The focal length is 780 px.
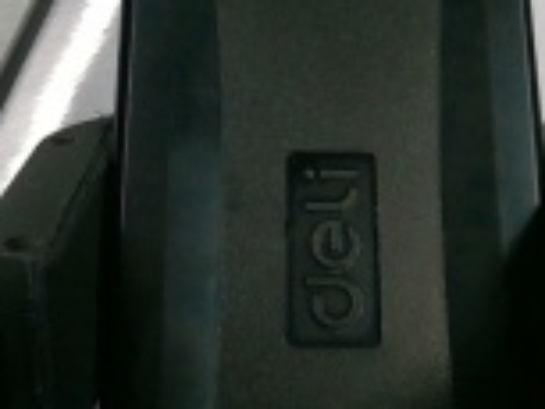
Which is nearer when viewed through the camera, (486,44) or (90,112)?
(486,44)

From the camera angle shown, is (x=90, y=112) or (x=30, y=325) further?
(x=90, y=112)

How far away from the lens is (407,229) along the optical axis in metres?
0.078

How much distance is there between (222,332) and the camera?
0.249ft

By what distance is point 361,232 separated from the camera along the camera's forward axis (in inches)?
3.07

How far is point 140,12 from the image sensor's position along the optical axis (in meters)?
0.080

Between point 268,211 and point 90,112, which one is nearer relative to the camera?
point 268,211

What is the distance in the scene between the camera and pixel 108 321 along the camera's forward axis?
78 mm

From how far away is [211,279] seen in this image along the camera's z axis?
0.077 metres

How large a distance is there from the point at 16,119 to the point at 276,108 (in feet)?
0.196

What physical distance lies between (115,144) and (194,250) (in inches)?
0.56

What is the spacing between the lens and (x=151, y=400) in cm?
7.5

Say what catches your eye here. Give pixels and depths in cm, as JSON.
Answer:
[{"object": "black Deli whiteboard eraser", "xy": [318, 144], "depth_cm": 7.9}]

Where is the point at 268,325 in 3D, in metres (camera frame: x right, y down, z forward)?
(0.000, 0.012, 0.076)

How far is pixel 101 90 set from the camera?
12.2 cm

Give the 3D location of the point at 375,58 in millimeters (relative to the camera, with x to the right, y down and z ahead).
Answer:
(11, -15, 80)

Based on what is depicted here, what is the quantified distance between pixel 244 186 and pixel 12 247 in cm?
2.3
